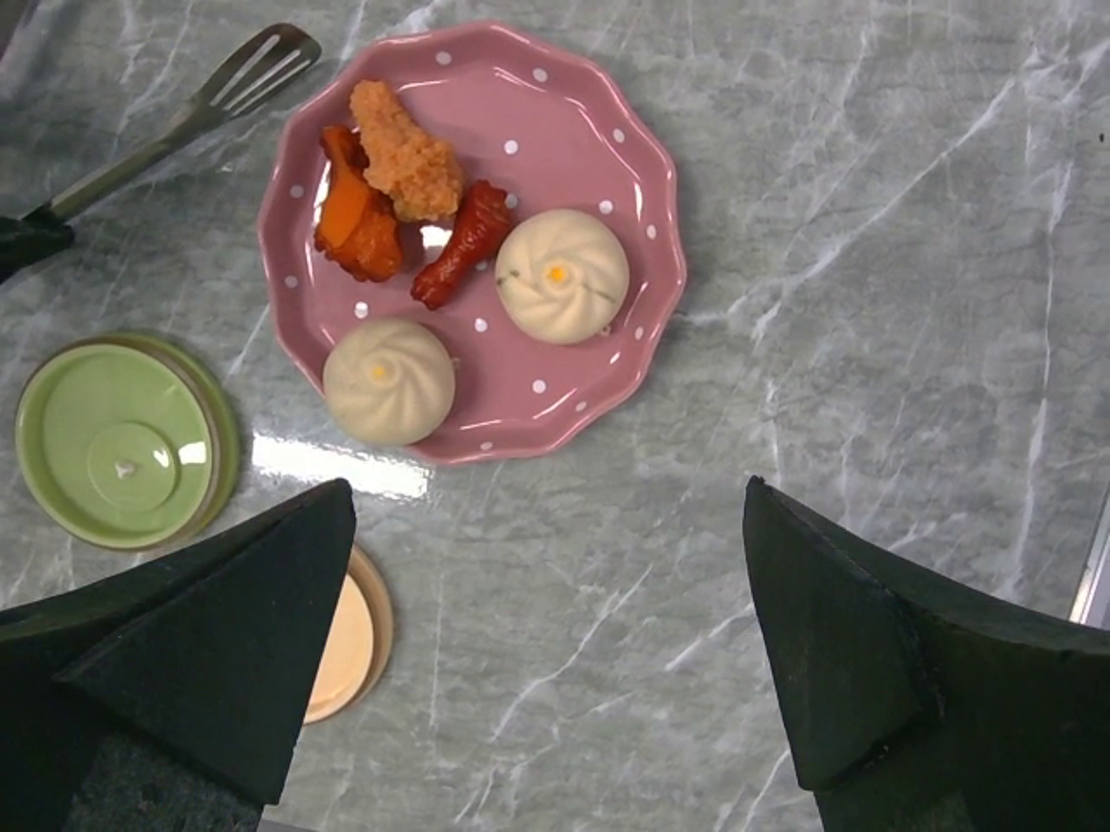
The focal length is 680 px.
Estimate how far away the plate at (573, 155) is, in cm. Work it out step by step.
Actual size ≈ 19.1 cm
Edges: (264, 265), (676, 222)
Apparent size = √((676 - 264)² + (265 - 222)²) = 414 px
Depth = focal length · actual size / apparent size = 680 · 19.1 / 414 = 31.4 cm
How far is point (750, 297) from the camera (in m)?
0.33
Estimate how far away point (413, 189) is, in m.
0.29
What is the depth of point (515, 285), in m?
0.29
